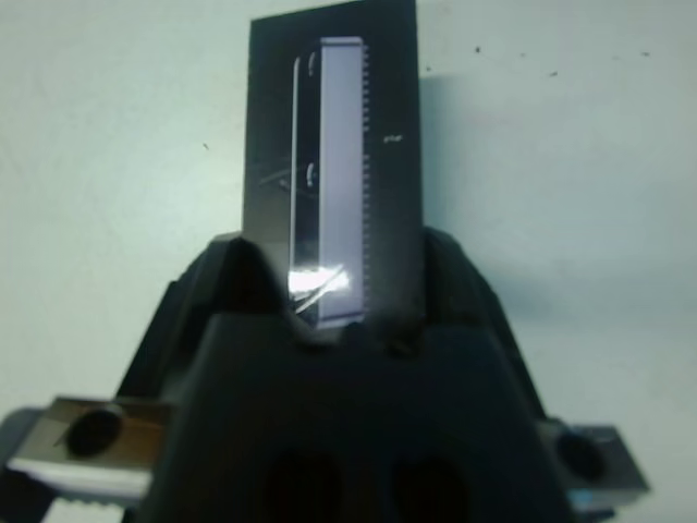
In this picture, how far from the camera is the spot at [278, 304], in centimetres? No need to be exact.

10 centimetres

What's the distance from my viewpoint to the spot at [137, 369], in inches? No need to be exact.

3 inches

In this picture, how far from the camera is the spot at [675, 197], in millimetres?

122 millimetres

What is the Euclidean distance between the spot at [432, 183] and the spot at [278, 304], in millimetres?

87 millimetres

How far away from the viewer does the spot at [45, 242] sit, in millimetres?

177 millimetres

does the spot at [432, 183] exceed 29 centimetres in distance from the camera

nope

